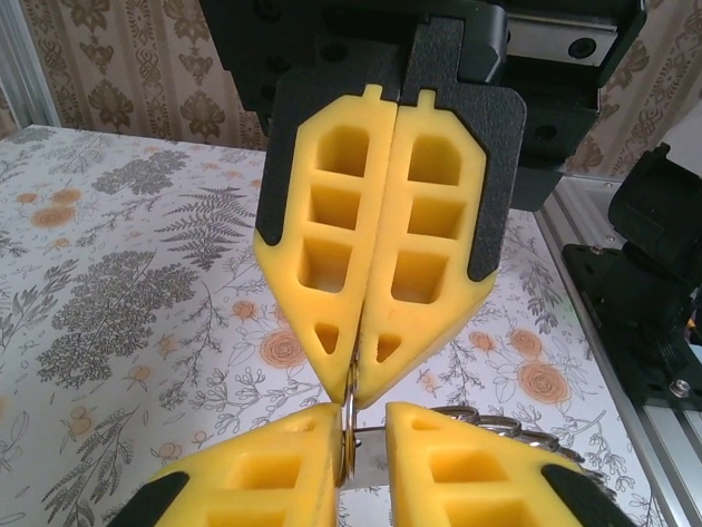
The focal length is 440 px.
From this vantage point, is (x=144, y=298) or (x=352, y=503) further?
(x=144, y=298)

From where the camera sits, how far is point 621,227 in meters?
0.352

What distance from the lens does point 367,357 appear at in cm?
8.9

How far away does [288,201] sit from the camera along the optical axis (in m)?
0.091

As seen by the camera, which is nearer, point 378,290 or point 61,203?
point 378,290

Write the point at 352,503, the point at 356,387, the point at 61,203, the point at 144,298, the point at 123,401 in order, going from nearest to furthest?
the point at 356,387 → the point at 352,503 → the point at 123,401 → the point at 144,298 → the point at 61,203

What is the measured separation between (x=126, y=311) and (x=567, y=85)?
0.357 metres

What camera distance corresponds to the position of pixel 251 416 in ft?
0.966

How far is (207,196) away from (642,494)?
0.483 m

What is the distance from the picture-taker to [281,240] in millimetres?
91

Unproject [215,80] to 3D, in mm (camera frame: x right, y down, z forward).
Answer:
(-194, -262, 620)

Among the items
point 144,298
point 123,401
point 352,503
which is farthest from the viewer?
point 144,298

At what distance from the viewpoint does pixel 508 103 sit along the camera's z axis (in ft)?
0.288

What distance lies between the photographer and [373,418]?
0.983 feet

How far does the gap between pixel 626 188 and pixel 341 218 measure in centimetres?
33.5

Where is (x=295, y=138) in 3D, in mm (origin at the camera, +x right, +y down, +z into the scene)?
(-12, -26, 92)

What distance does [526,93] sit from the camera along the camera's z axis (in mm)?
118

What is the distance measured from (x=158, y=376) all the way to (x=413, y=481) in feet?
0.976

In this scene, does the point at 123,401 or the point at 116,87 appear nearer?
the point at 123,401

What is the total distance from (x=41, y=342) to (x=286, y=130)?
334mm

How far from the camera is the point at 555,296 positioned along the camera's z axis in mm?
417

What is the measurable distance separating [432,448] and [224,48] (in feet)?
0.348

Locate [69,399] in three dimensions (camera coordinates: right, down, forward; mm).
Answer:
(-190, 92, 293)
